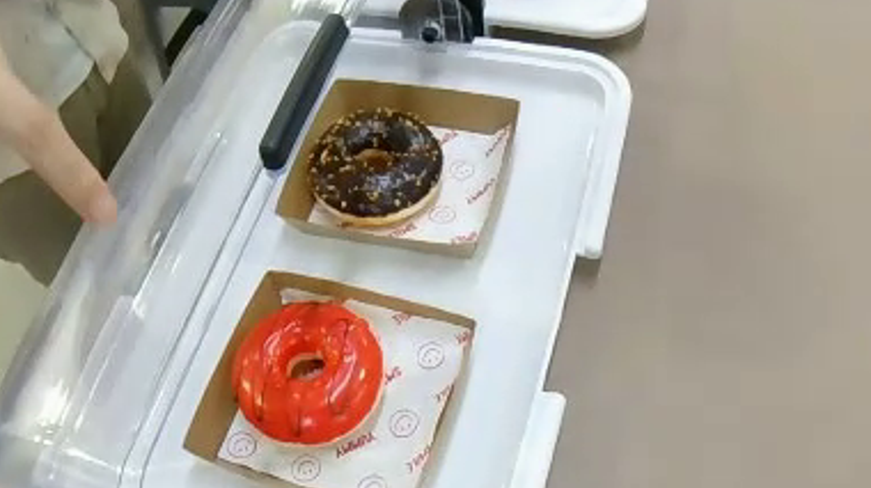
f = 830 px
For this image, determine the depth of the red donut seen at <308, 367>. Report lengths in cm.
Maybe 50.7cm.
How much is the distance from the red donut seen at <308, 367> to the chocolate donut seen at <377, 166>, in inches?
Looks like 5.9in.
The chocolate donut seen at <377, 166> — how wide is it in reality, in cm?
9.0cm
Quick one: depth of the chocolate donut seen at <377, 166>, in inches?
Maybe 21.9in.
